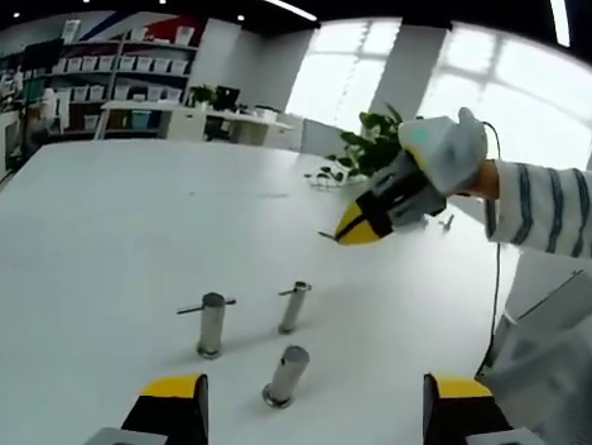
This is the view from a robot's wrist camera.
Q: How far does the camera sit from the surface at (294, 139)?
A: 3.64 m, roughly.
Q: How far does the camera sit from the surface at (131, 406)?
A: 0.15 m, roughly.
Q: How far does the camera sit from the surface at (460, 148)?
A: 0.19 m, roughly.
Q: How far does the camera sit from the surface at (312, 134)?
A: 1.51 m, roughly.
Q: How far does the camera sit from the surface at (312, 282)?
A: 0.38 m, roughly.
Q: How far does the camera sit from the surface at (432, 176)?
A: 0.22 m, roughly.
